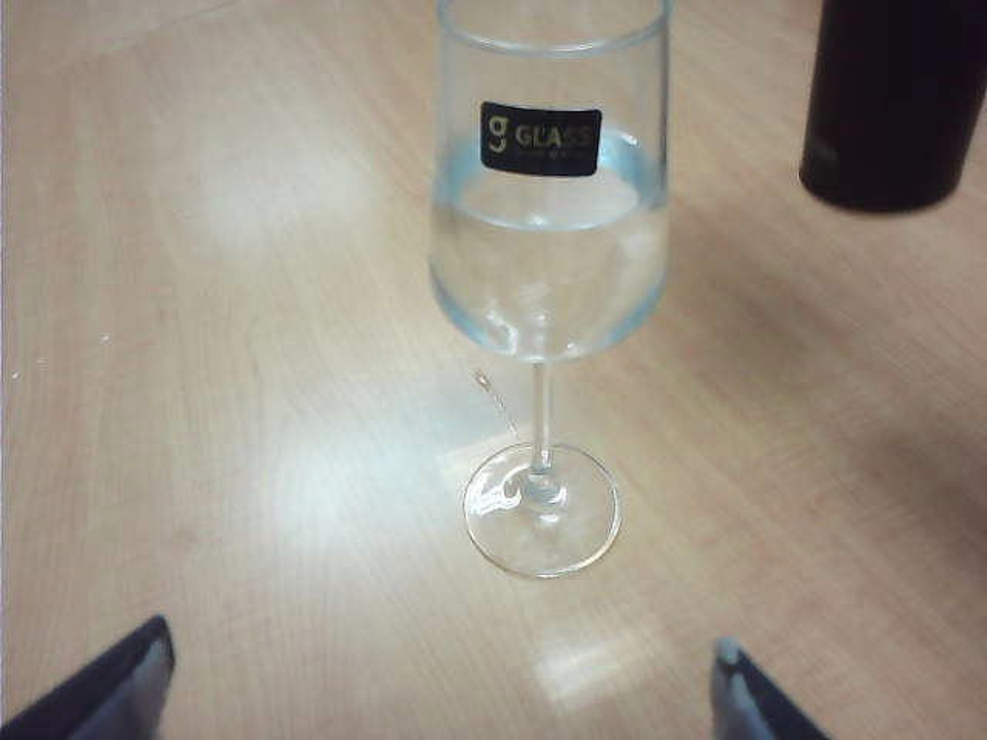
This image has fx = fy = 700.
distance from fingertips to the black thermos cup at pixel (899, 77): 277 mm.
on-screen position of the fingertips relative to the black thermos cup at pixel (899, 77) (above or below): Below.
